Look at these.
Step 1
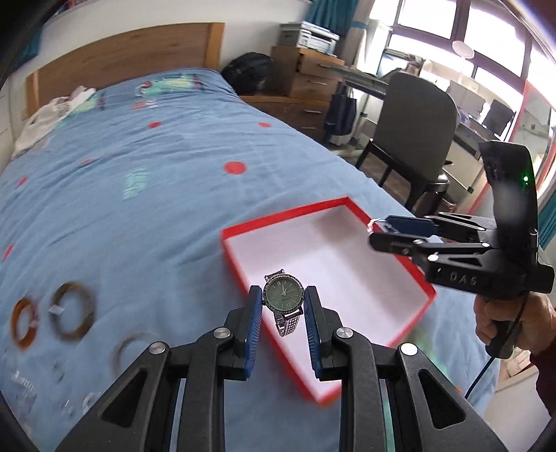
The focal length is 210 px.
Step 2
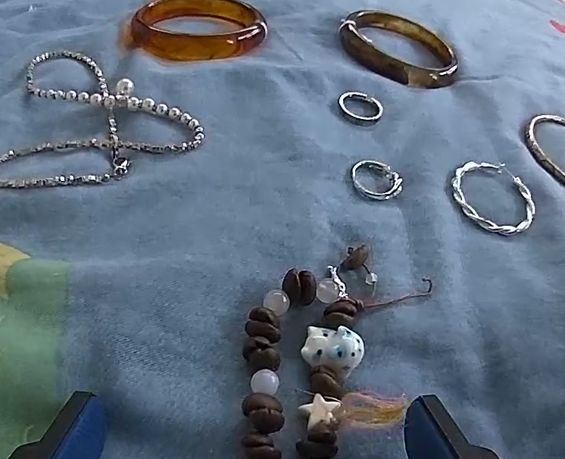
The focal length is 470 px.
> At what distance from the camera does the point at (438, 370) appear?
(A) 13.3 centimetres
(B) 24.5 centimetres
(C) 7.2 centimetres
A
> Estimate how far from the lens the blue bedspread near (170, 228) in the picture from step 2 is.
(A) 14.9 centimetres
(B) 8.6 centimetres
A
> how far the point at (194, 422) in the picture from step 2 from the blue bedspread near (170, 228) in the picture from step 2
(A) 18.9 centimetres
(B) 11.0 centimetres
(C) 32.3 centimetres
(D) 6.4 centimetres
D
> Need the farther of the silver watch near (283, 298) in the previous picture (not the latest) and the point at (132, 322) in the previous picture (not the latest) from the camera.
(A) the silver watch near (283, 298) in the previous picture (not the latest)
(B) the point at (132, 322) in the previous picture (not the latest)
B
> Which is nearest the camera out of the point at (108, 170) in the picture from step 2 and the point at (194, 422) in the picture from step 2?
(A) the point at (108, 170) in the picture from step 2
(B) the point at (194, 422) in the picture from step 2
B
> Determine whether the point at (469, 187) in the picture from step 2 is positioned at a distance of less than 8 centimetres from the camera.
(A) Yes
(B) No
B
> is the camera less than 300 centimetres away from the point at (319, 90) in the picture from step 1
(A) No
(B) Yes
B
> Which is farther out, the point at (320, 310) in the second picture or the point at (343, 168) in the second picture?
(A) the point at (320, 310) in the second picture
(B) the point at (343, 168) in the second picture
B
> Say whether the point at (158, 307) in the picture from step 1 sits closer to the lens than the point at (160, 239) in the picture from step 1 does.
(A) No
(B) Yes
B
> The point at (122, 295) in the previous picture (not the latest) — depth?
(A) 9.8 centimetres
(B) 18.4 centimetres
B
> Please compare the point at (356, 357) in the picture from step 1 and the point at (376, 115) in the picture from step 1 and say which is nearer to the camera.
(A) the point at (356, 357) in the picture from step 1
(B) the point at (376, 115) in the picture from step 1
A
